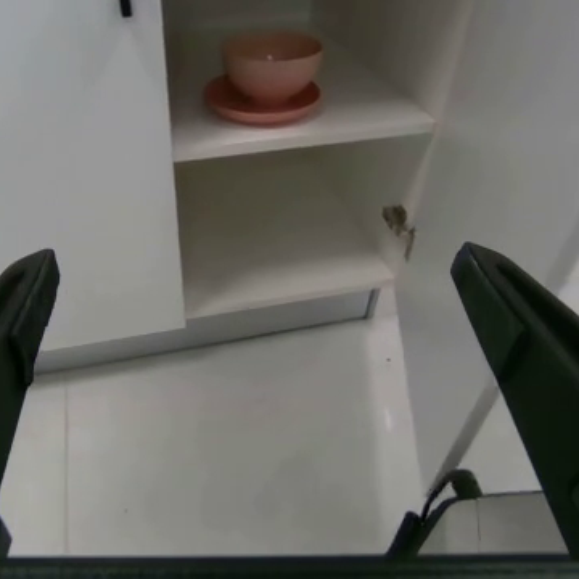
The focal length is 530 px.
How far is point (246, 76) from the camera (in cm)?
70.2
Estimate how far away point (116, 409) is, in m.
0.830
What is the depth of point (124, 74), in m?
0.566
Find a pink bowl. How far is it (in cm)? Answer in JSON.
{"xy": [261, 71], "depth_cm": 68.8}
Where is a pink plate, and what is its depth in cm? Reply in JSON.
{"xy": [232, 105], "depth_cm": 71.0}
